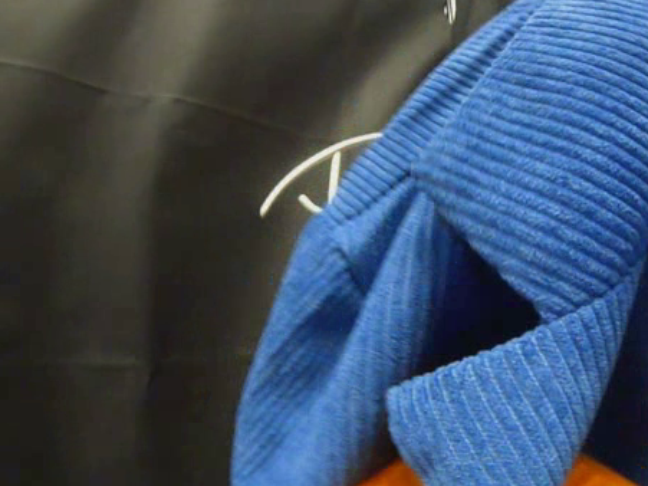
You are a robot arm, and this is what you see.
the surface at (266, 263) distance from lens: 65.0 cm
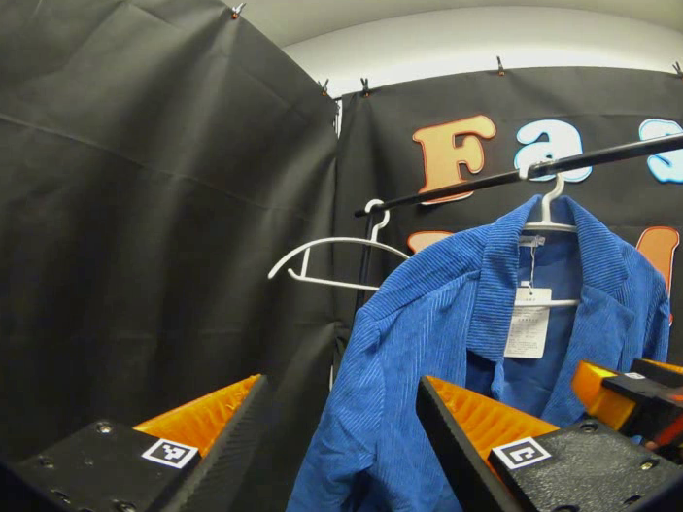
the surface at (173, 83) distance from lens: 51.0 cm
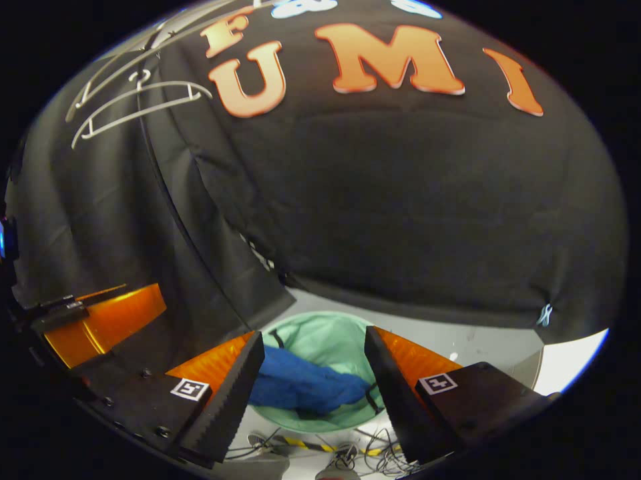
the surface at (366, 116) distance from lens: 45.6 cm
